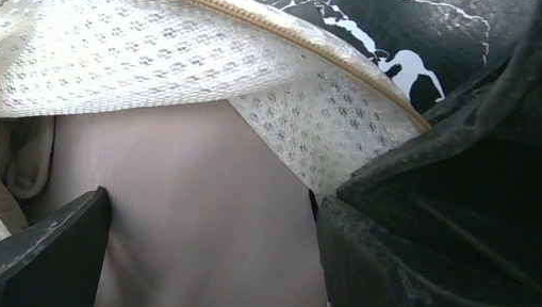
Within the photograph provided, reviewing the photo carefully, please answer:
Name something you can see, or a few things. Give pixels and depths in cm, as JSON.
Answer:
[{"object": "beige bra", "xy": [187, 195], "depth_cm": 14.3}]

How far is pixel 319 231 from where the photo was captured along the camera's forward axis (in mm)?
148

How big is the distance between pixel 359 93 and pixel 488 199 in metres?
0.040

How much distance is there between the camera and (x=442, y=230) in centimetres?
11.1

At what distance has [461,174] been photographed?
9.7 centimetres

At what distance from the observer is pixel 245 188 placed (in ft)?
0.476

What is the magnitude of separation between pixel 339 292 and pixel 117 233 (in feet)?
0.235

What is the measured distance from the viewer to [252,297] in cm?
15.0

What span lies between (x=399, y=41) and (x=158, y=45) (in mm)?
124

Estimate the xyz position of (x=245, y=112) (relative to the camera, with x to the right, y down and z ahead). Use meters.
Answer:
(-0.008, -0.012, 0.136)

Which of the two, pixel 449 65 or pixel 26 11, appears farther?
pixel 449 65

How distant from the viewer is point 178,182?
0.467ft

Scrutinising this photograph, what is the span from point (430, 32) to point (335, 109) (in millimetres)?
100

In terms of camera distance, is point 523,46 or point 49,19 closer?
point 523,46

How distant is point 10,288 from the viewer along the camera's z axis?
0.253 feet

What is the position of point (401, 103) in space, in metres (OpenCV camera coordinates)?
(0.033, -0.013, 0.121)

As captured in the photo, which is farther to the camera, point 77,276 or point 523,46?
point 77,276

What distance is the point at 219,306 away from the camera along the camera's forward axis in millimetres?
150
